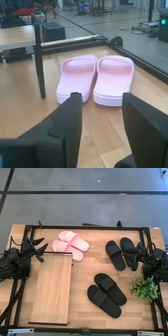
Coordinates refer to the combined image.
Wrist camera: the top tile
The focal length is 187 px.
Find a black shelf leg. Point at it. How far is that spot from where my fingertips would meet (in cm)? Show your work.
Where the fingertips would meet: at (104, 105), depth ≈ 10.9 cm
Black shelf leg: at (39, 62), depth ≈ 42.3 cm
Ahead = object depth − fingertip depth = 42.3 − 10.9 = 31.4 cm
Right of the fingertips ≈ -11.8 cm
Down from the fingertips ≈ -4.5 cm
Distance = √(ahead² + right² + down²) = √(31.4² + (-11.8)² + (-4.5)²) = 33.8 cm
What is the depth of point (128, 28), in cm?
390.7
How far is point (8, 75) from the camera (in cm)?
60.5
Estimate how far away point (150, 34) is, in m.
3.730
